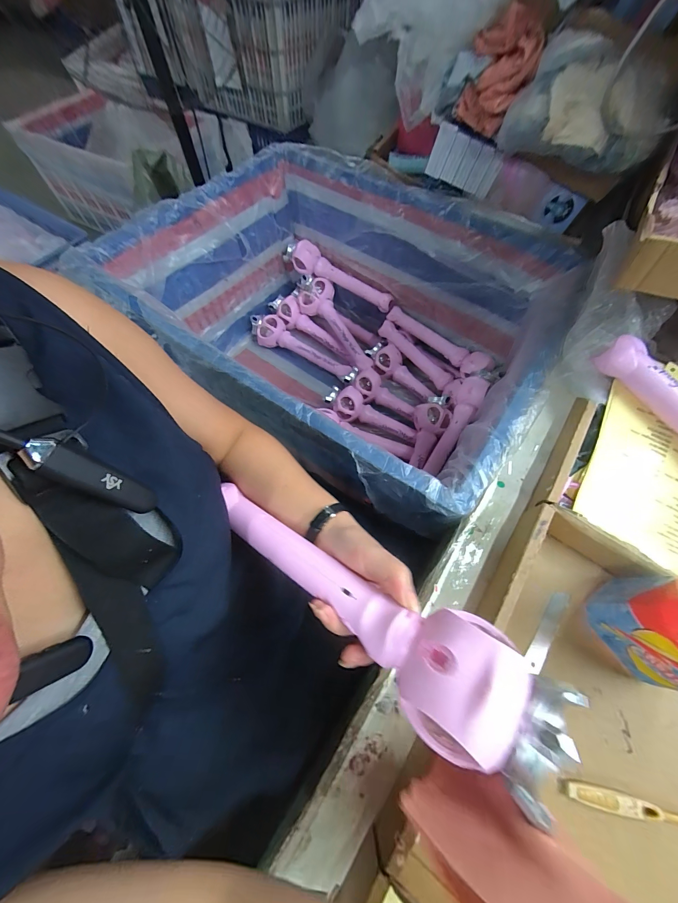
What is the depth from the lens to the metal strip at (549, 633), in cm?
33.9
